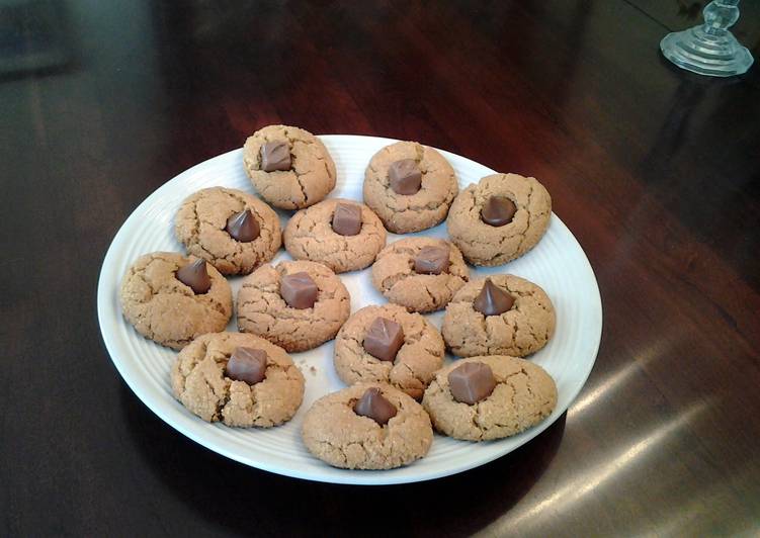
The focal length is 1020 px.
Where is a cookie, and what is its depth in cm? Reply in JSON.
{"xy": [498, 407], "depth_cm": 50.3}
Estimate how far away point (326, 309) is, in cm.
56.4
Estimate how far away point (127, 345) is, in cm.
53.5
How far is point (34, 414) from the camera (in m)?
0.530
